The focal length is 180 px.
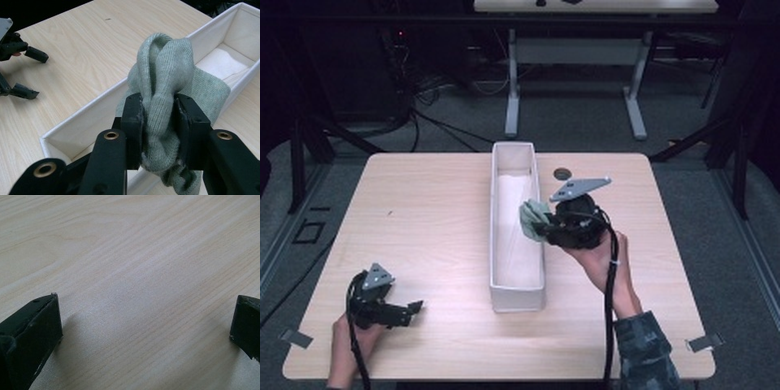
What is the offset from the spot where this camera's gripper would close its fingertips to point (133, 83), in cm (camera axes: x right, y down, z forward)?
(-1.4, -1.6, 1.3)

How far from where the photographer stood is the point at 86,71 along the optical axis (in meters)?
0.380

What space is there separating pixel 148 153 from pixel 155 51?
0.061 meters

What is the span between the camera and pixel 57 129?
0.199 meters

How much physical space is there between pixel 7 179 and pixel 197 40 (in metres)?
0.372

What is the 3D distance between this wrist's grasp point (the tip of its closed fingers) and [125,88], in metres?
0.134

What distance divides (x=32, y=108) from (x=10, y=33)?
0.150 metres

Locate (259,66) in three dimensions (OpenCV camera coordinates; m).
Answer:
(0.207, -0.050, 0.266)

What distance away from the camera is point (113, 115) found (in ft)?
0.873

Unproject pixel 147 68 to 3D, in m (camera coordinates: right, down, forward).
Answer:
(0.010, -0.016, 0.097)

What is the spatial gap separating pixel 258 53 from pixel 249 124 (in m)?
0.154

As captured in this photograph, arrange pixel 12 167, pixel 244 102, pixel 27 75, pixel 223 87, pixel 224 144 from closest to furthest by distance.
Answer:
pixel 224 144 → pixel 223 87 → pixel 12 167 → pixel 244 102 → pixel 27 75

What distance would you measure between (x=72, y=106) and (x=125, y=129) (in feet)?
0.915

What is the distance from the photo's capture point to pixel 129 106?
88 millimetres

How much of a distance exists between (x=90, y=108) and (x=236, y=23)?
33.3 centimetres

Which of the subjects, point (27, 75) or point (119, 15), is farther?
point (119, 15)

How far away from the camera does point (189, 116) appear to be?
78mm

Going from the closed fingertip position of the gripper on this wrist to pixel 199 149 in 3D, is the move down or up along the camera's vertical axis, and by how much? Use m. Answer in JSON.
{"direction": "down", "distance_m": 0.017}

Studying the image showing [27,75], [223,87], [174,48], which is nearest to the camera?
[174,48]

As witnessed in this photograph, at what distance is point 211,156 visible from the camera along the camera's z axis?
70 millimetres

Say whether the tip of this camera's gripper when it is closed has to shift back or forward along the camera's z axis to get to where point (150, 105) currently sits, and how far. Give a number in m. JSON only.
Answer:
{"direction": "back", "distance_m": 0.019}

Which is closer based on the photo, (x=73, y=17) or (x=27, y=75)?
(x=27, y=75)

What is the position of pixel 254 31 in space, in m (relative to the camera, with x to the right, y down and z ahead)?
(0.240, -0.128, 0.322)

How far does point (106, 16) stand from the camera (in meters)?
0.489

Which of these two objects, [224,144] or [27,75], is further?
[27,75]

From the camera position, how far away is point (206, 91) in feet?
0.414

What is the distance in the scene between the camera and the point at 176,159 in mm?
88
